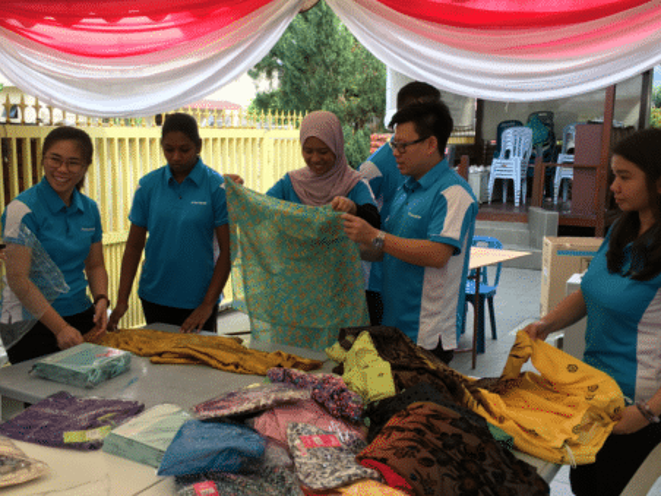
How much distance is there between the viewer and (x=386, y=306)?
108 inches

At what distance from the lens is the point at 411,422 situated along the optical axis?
174 cm

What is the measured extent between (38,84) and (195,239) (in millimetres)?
1620

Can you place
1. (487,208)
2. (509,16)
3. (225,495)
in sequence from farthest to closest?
(487,208), (509,16), (225,495)

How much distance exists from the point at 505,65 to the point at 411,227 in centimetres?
115

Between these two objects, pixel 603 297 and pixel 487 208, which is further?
pixel 487 208

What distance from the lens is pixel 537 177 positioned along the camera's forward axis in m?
10.4

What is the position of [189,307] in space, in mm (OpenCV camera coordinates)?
(-658, 279, 3133)

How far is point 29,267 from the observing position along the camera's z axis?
2.52 m

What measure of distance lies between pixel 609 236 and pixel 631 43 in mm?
1283

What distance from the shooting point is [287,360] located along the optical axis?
8.31 ft

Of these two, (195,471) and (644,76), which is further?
(644,76)

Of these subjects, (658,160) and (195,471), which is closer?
(195,471)

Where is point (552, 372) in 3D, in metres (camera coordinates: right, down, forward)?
(0.70, 0.39, 2.17)

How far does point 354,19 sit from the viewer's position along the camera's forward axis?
11.2ft

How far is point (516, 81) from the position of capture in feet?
10.9

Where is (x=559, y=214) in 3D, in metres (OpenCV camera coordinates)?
(3.40, -0.50, 10.28)

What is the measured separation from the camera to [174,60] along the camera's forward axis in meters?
3.75

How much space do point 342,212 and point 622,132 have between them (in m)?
9.44

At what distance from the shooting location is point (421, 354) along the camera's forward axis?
2.25 meters

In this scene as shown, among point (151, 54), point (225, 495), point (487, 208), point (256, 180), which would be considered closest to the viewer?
point (225, 495)

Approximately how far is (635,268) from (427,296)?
2.55 feet

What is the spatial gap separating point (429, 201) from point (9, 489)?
1690mm
